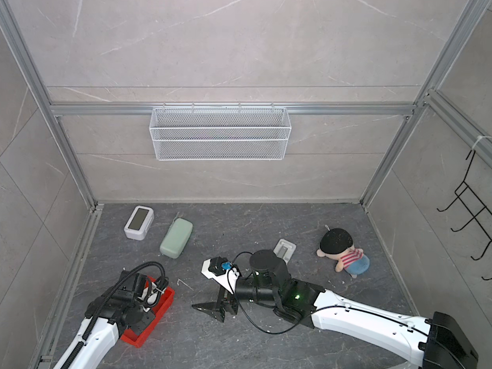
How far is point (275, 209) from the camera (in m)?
1.212
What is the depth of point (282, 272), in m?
0.568
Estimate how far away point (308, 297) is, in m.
0.572
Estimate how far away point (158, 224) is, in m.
1.159
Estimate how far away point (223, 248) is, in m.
1.086
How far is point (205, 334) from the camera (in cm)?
87.8
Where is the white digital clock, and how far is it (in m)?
(140, 220), 1.116 m
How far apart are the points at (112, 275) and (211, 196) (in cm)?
52.0
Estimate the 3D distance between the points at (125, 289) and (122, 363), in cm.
32.4
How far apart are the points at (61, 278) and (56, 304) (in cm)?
10.0
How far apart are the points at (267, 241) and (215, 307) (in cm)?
54.4
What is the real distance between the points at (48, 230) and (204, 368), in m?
0.674
